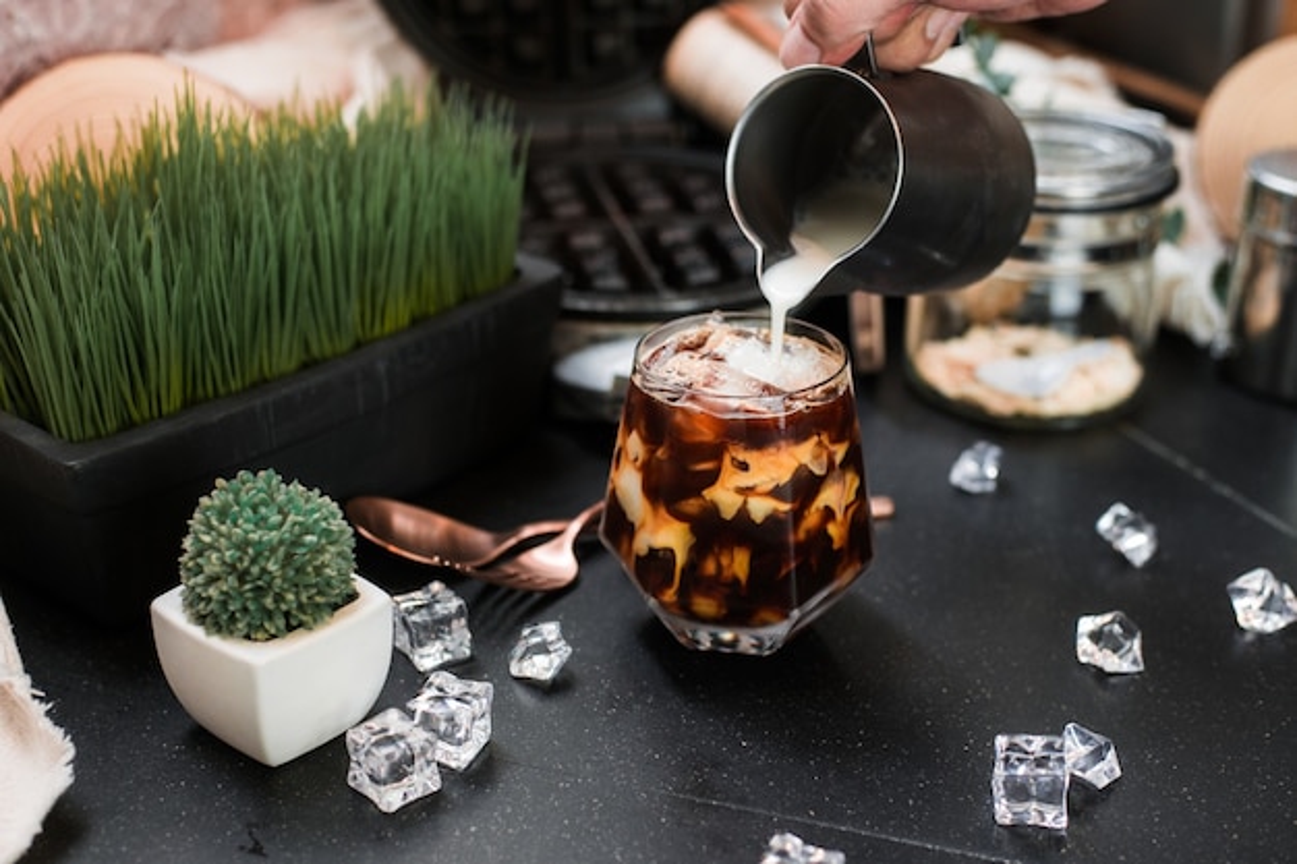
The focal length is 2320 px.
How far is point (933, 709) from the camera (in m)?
0.712
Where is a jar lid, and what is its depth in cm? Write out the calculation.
Location: (1099, 160)
Endpoints: (1032, 152), (1177, 173)
Size in pixels = √((1177 - 1032)² + (173 - 152)²) = 147 px
True size ≈ 5.5 cm
Distance from the camera = focal length · true size / size in pixels = 2320 · 5.5 / 147 = 86.8 cm
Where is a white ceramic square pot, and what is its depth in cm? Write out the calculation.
Location: (278, 676)
Endpoints: (166, 680), (388, 668)
Size in pixels = √((388 - 166)² + (680 - 668)²) = 222 px
True size ≈ 6.4 cm
Distance from the camera = focal length · true size / size in pixels = 2320 · 6.4 / 222 = 66.9 cm
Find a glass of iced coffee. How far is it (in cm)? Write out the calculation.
Location: (738, 481)
Endpoints: (738, 315), (738, 651)
Size in pixels = 651 - 315 = 336 px
True size ≈ 10.1 cm
Distance from the camera = focal length · true size / size in pixels = 2320 · 10.1 / 336 = 69.7 cm
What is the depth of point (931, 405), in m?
0.895
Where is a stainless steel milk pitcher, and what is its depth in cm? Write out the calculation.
Location: (896, 158)
Endpoints: (730, 150), (1032, 199)
Size in pixels = √((1032 - 730)² + (199 - 150)²) = 306 px
True size ≈ 9.8 cm
Distance from the camera = focal length · true size / size in pixels = 2320 · 9.8 / 306 = 74.3 cm
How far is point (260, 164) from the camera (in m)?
0.768
